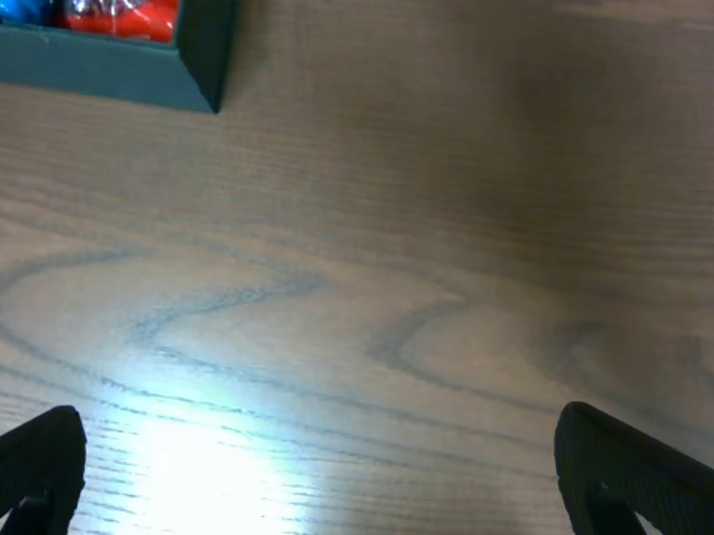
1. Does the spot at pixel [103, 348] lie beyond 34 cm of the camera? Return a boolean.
False
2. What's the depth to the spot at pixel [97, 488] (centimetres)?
I'd estimate 26.1 cm.
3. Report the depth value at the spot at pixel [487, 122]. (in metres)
Estimated at 0.287 m.
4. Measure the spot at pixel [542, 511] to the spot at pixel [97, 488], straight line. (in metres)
The distance is about 0.251 m.
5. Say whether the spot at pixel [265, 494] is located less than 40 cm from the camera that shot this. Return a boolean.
True
